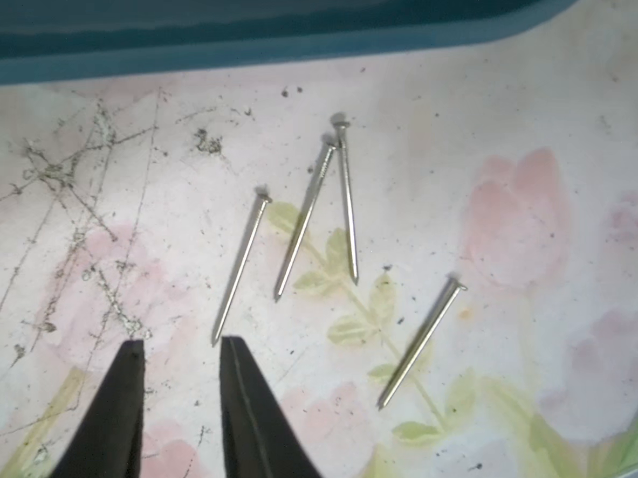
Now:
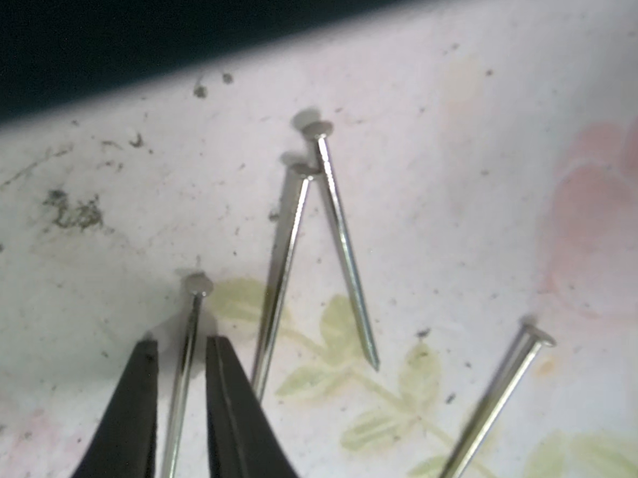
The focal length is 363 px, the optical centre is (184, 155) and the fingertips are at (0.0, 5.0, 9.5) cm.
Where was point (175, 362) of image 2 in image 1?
[240, 248]
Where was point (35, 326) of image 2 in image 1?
[170, 204]
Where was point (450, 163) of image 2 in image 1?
[412, 161]
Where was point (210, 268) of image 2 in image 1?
[271, 192]
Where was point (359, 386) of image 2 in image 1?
[344, 294]
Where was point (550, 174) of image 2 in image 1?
[470, 182]
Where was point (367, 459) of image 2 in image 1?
[343, 353]
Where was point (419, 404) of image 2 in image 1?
[380, 319]
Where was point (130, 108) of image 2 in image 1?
[248, 94]
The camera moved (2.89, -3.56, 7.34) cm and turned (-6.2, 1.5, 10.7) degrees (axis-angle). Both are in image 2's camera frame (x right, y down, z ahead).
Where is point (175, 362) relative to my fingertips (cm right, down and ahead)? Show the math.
Match in image 1: (240, 248)
Lens distortion: small
Without the rotation = (240, 248) rotated by (6.2, -1.5, -10.7) degrees = (242, 196)
Shift in y = 196 - 362 = -166 px
Pixels from centre = 196 - 155 = 41 px
Depth = (focal length × move down - pixels from centre × move ahead) / shift = (363 × (-3.56) - 41 × 7.34) / (-166) = (-1292.28 - 300.94) / (-166) = -1593.22 / (-166) = 9.6 cm
Right of the camera ≈ -0.2 cm
Down from the camera ≈ 5.1 cm
From the fingertips = (right, down, depth) - fingertips = (-0.2, 5.1, 9.6) - (0.0, 5.0, 9.5) = (-0.2, 0.1, 0.1) cm
Would closing now pinch that exact spot? yes
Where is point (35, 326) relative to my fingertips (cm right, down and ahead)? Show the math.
Match in image 1: (170, 204)
Lens distortion: small
Without the rotation = (170, 204) rotated by (6.2, -1.5, -10.7) degrees = (166, 167)
Shift in y = 167 - 326 = -159 px
Pixels from centre = 167 - 155 = 12 px
Depth = (focal length × move down - pixels from centre × move ahead) / shift = (363 × (-3.56) - 12 × 7.34) / (-159) = (-1292.28 - 88.08) / (-159) = -1380.36 / (-159) = 8.7 cm
Right of the camera ≈ -3.6 cm
Down from the camera ≈ 3.8 cm
From the fingertips = (right, down, depth) - fingertips = (-3.6, 3.8, 8.7) - (0.0, 5.0, 9.5) = (-3.6, -1.2, -0.8) cm
Would closing now pinch that exact spot? maybe
